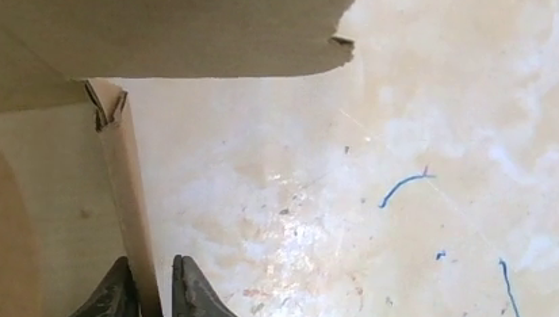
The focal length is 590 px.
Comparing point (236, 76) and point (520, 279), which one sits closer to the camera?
point (236, 76)

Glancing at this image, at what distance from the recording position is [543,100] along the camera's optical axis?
0.710ft

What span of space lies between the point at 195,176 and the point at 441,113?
85 millimetres

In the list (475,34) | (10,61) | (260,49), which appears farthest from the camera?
(475,34)

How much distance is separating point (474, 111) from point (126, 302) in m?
0.139

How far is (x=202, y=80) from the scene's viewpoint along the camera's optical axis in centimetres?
18.6

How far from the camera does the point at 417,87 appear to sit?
20.5 cm

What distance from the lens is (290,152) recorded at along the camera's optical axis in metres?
0.195

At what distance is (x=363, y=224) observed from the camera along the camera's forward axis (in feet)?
0.666

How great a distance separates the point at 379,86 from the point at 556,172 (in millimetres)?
70

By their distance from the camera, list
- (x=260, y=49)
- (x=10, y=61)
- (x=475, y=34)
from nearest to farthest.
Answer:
(x=10, y=61) < (x=260, y=49) < (x=475, y=34)

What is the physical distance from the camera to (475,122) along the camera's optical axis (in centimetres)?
21.1

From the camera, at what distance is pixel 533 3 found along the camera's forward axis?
0.213 metres

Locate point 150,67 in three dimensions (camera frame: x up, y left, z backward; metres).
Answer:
(0.028, 0.039, -0.175)

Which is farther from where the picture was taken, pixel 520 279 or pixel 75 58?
pixel 520 279

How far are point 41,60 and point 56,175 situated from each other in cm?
3.5

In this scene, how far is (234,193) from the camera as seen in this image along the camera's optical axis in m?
0.191

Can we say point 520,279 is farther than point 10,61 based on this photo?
Yes

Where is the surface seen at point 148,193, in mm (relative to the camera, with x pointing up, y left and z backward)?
(-11, 42, -185)

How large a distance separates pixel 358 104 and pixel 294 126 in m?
0.022

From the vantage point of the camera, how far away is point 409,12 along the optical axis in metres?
0.203

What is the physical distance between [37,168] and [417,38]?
13.0 centimetres

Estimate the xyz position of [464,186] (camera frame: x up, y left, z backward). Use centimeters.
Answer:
(-1.0, -6.1, -21.1)
